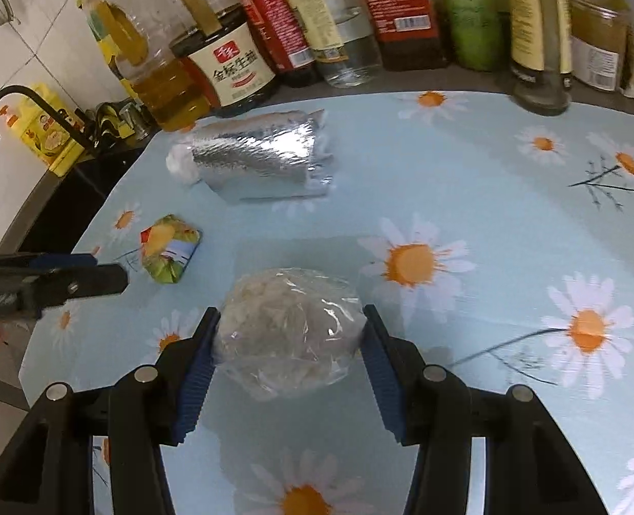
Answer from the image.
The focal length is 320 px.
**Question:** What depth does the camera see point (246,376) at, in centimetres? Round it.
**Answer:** 10 centimeters

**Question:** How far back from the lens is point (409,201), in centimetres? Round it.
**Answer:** 18 centimeters

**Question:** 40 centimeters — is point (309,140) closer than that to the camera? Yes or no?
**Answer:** yes

